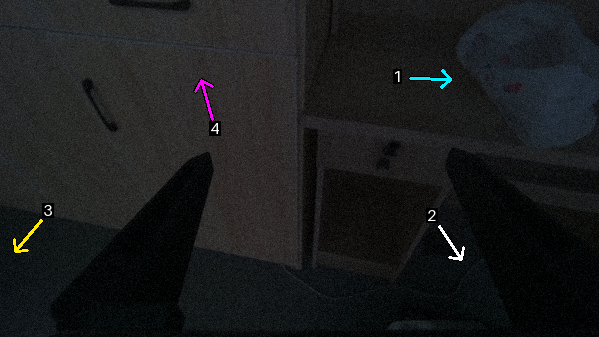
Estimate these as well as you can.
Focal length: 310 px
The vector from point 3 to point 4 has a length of 101.9 centimeters.
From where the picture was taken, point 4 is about 51.4 centimeters away.
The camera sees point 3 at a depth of 102.8 centimeters.
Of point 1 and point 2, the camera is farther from point 2.
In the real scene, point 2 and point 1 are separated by 69.2 centimeters, point to point.
